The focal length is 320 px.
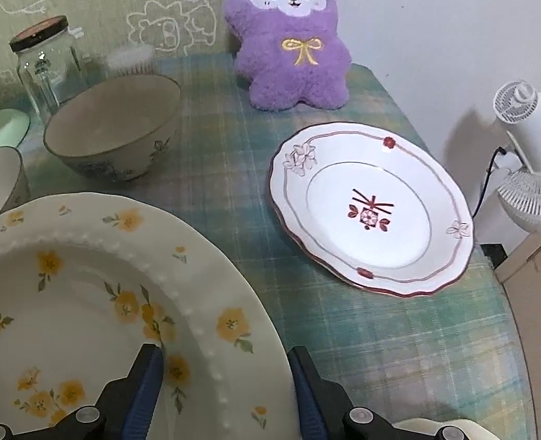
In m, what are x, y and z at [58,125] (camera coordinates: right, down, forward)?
(-0.183, -0.093, 0.234)

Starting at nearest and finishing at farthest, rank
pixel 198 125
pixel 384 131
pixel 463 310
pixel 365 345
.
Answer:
1. pixel 365 345
2. pixel 463 310
3. pixel 384 131
4. pixel 198 125

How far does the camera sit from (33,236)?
117 millimetres

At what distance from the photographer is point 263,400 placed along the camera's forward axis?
9.0 cm

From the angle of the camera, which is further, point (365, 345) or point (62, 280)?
point (365, 345)

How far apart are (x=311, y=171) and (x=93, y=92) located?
221 millimetres

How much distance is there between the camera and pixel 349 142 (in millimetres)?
291

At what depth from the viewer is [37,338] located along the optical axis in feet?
0.37

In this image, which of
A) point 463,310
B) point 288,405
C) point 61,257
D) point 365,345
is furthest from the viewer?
point 463,310

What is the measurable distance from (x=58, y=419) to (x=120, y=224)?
9.3cm

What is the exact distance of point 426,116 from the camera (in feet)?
1.87

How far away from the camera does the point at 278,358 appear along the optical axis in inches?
3.85

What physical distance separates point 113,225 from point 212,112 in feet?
0.85

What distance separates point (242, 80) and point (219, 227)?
240mm

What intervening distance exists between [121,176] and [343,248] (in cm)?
18.3

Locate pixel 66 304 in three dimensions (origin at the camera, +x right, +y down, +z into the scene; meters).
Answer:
(-0.093, 0.036, 0.122)

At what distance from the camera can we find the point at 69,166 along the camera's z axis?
0.21 meters

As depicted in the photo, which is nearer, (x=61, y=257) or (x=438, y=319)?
(x=61, y=257)

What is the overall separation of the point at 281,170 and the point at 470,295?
0.616 feet

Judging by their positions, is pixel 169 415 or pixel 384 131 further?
pixel 384 131

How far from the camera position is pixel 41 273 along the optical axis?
4.71 inches

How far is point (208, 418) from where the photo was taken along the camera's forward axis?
3.48 inches

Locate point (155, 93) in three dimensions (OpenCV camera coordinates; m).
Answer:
(-0.101, -0.122, 0.269)
